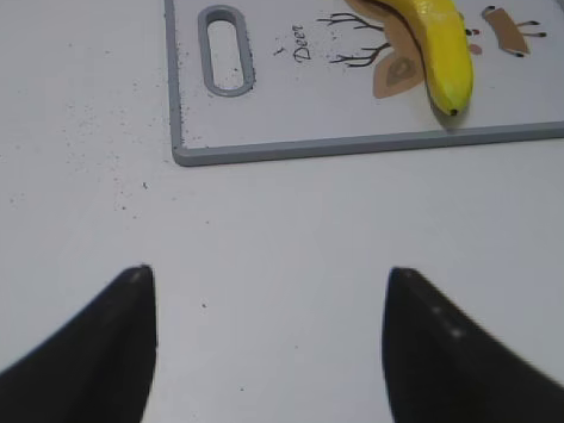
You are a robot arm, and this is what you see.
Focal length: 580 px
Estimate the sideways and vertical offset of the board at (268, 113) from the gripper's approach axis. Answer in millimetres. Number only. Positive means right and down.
[3, 52]
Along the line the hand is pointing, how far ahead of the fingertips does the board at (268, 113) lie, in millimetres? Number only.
325
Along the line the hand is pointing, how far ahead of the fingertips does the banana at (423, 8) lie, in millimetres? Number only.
385
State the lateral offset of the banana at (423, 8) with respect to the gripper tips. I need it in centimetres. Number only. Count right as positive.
12.8
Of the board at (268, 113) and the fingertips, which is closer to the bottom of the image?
the fingertips
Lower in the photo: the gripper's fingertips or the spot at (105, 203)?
the gripper's fingertips
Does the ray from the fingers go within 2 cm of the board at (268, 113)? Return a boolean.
false
